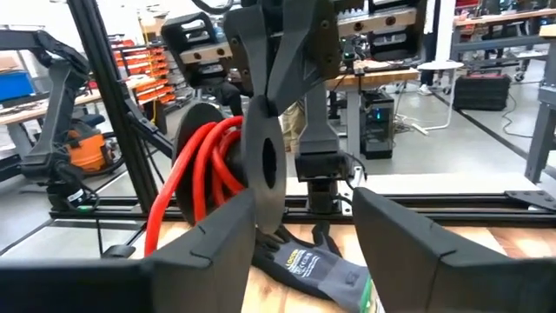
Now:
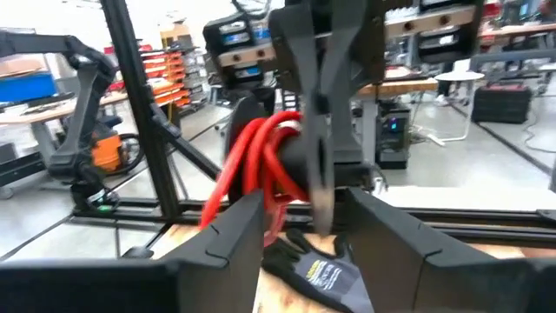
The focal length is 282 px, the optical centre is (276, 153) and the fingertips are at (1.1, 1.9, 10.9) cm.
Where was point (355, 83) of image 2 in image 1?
[308, 82]
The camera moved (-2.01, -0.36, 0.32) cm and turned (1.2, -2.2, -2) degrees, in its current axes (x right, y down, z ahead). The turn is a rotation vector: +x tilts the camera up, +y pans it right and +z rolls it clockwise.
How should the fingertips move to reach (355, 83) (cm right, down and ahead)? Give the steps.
In image 1: (308, 82)
Lens distortion: small
Without the rotation = (308, 82) rotated by (-1.2, 2.2, 2) degrees = (321, 89)
Parallax in x = 321 - 355 = -34 px
Pixels from centre = 321 - 276 = 45 px
Depth = (focal length * move right - pixels from centre * move ahead) / parallax = (282 * (-2.01) - 45 * 0.32) / (-34) = (-566.82 - 14.4) / (-34) = -581.22 / (-34) = 17.1 cm
Right of the camera = (x - centre x) * depth / focal length = (355 - 276) * 17.1 / 282 = 4.8 cm
Down from the camera = (y - centre y) * depth / focal length = (83 - 153) * 17.1 / 282 = -4.2 cm
From the fingertips = (right, down, depth) - fingertips = (4.8, -4.2, 17.1) - (1.1, 1.9, 10.9) = (3.7, -6.1, 6.2) cm
Is that point where the fingertips would close? no
